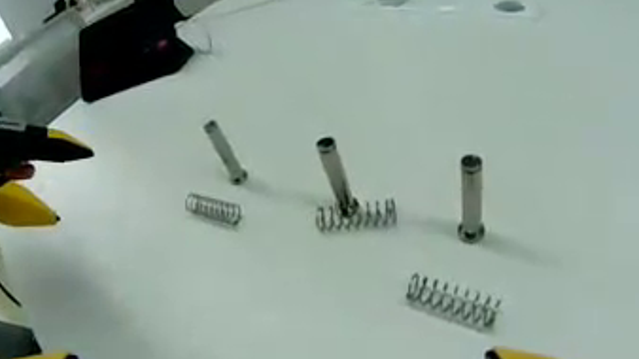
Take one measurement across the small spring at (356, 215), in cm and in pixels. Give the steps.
True size ≈ 5.3 cm
Edges: (316, 220), (395, 212)
Size in the image = sqrt((395 - 316)^2 + (220 - 212)^2) = 79 px
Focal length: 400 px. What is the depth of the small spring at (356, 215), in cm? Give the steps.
Distance from the camera = focal length * true size / size in the image = 400 * 5.3 / 79 = 26.8 cm
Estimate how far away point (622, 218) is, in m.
0.18
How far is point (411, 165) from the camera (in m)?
0.28
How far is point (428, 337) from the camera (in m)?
0.18
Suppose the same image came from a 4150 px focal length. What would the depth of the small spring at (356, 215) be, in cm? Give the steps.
Distance from the camera = focal length * true size / size in the image = 4150 * 5.3 / 79 = 278.4 cm
